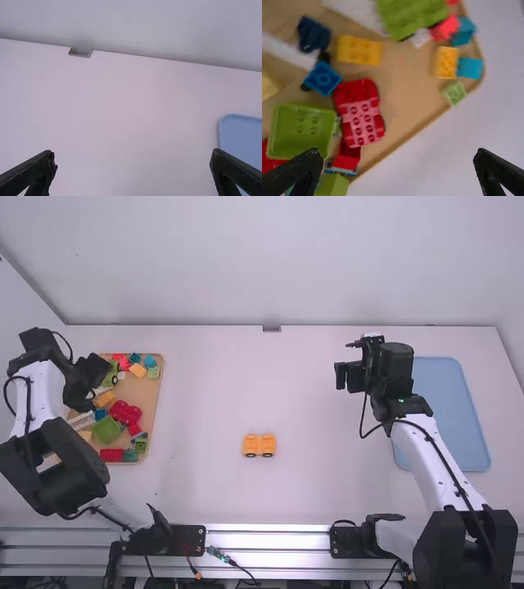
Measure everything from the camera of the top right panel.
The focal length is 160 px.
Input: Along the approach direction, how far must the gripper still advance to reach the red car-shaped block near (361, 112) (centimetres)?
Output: 11.9 centimetres ahead.
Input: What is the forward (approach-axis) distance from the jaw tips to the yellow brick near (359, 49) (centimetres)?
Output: Around 14.8 centimetres forward.
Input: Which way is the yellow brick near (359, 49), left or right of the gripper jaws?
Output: Left, judging by the image.
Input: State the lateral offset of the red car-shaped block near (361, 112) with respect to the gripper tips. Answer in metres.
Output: Estimate: 0.049 metres to the left.
